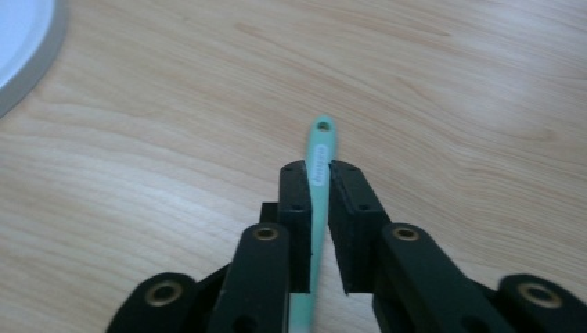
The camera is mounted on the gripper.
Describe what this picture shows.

A black two-fingered gripper is positioned at a slim mint-green object with a hole at its end on a light wood-grain surface, with part of a pale rounded object in the top left corner.

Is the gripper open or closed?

The gripper's jaws are nearly closed.

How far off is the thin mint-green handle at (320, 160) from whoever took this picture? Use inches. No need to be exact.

About 6 inches from the camera.

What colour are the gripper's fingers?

The gripper's fingers are black.

